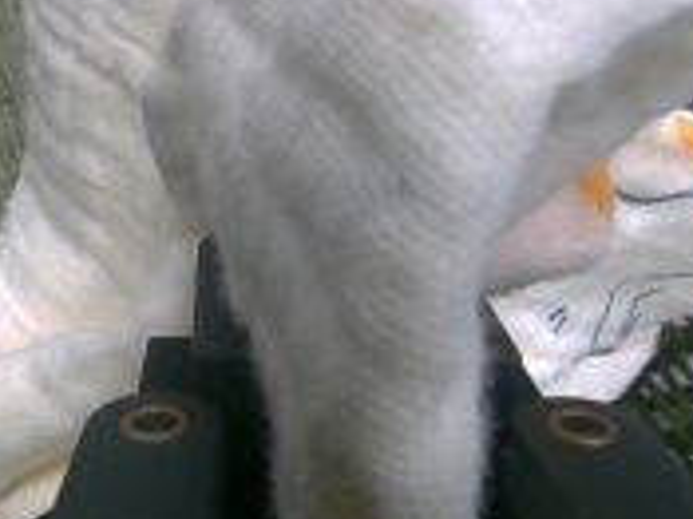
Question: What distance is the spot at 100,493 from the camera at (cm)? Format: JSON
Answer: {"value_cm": 7}

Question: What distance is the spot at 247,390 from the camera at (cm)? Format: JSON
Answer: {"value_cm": 9}

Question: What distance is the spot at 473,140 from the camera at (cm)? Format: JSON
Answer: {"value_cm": 7}

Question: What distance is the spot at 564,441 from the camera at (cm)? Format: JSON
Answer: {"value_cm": 8}

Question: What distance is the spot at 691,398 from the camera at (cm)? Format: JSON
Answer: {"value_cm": 24}

